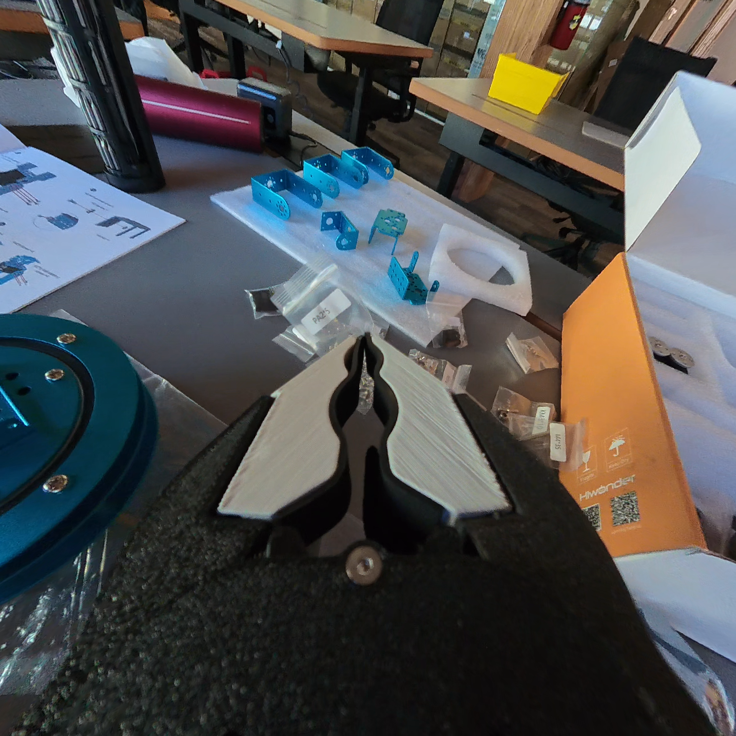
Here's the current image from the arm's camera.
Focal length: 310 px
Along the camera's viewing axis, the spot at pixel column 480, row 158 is 102.1 centimetres out.
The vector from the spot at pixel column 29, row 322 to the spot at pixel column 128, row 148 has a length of 28.2 centimetres.
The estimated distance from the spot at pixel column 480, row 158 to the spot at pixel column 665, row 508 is 118.0 centimetres.
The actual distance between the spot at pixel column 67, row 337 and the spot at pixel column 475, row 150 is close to 122.4 centimetres.
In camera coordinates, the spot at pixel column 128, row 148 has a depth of 31.8 centimetres.
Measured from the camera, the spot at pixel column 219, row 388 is 22.6 centimetres away.
